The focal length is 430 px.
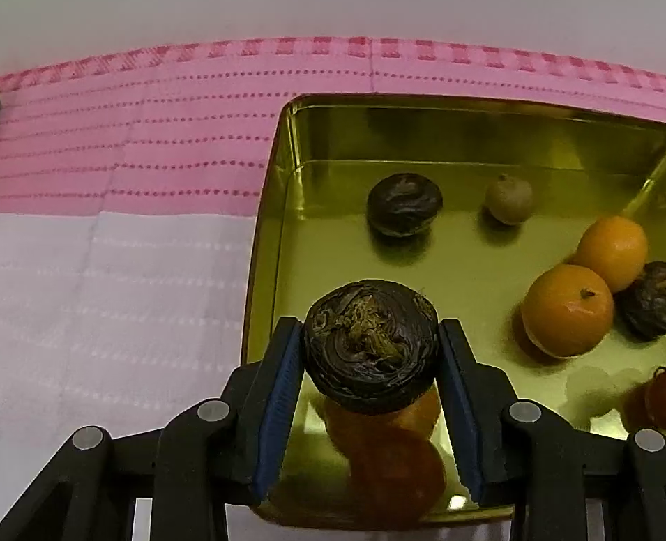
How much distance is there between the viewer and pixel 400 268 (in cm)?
19.9

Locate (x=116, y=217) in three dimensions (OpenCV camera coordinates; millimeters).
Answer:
(-120, -26, 214)

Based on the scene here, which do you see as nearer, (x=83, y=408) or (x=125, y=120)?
(x=83, y=408)

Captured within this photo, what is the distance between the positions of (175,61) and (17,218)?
158 mm

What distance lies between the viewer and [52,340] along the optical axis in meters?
0.18

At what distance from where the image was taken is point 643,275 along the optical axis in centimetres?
16.9

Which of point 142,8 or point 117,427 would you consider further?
point 142,8

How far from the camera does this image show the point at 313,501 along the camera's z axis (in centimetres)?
15.2

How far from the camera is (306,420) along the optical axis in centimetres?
16.9

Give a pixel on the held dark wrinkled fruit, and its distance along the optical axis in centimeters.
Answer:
[372,346], 10.7 centimeters

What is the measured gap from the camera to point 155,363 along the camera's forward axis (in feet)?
0.58

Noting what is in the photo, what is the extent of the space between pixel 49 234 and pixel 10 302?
0.153ft

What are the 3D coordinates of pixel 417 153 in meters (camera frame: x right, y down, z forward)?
(0.044, -0.062, 0.217)

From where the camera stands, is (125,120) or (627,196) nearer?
(627,196)

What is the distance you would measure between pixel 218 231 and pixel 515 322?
14.8 cm

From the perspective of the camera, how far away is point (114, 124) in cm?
25.1

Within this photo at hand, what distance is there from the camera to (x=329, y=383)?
110mm

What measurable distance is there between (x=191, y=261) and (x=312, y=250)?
5.9 cm
